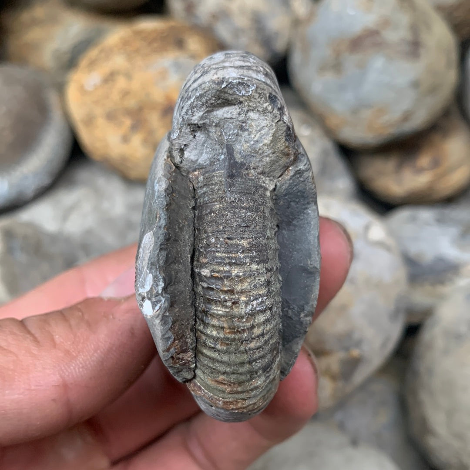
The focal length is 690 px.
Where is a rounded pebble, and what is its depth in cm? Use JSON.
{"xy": [360, 305], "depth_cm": 24.5}
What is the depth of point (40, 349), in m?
0.179
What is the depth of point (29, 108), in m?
0.305
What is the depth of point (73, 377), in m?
0.183
